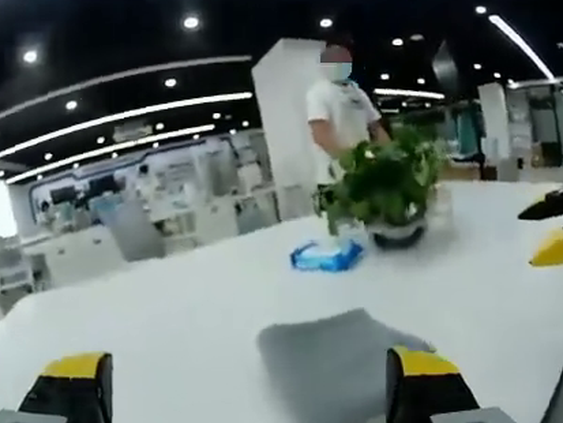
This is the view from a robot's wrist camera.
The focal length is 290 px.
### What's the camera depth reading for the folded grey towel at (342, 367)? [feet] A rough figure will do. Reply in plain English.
1 ft.

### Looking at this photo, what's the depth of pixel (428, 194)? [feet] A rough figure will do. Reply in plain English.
Estimated at 2 ft.

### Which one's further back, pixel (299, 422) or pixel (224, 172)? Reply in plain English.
My answer is pixel (224, 172).

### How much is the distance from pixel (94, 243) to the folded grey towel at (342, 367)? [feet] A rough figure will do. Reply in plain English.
Looks like 9 ft.

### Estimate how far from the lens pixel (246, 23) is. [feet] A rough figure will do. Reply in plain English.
It's roughly 11 ft from the lens.

